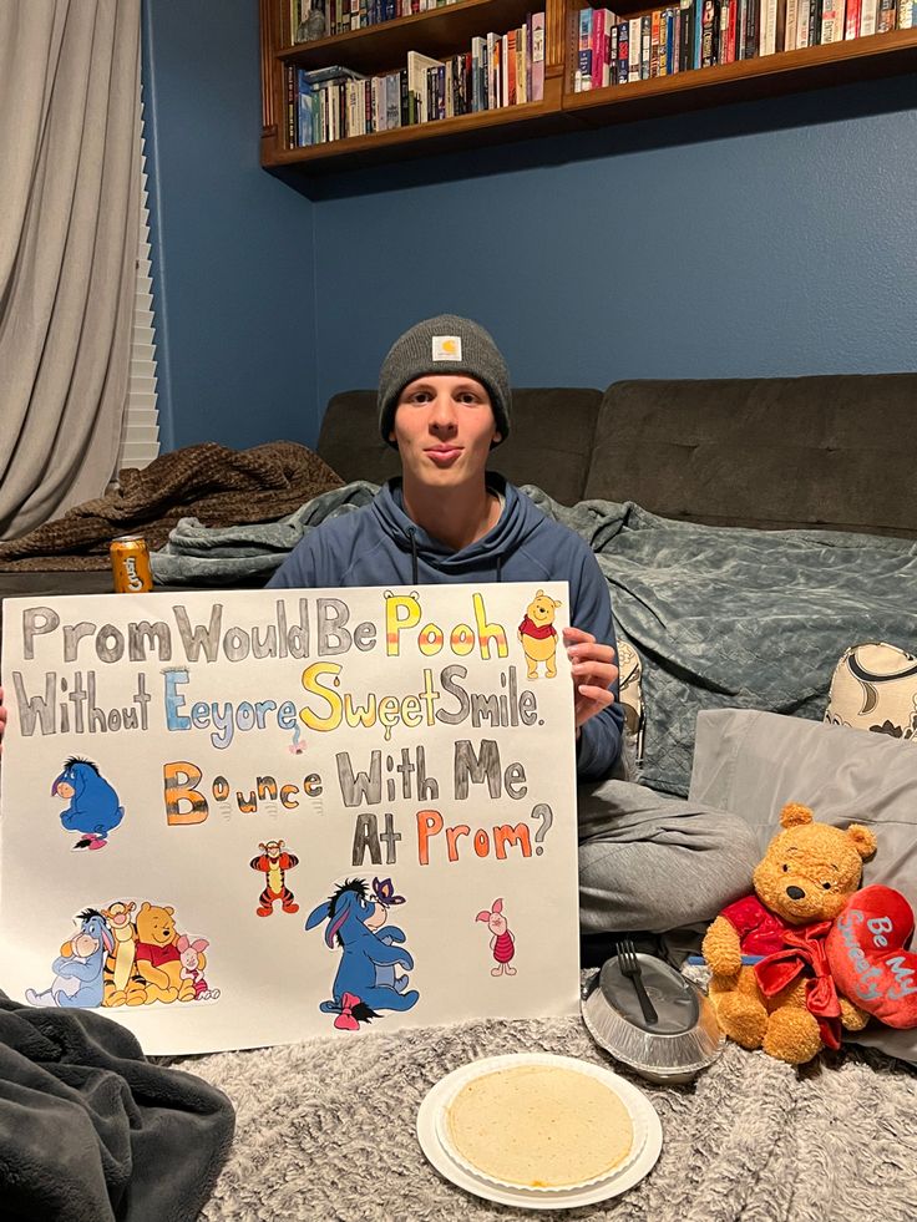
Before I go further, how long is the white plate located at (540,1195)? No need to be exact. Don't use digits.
one foot
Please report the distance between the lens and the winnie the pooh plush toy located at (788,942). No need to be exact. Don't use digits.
seven feet
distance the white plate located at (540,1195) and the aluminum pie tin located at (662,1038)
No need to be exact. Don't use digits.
one foot
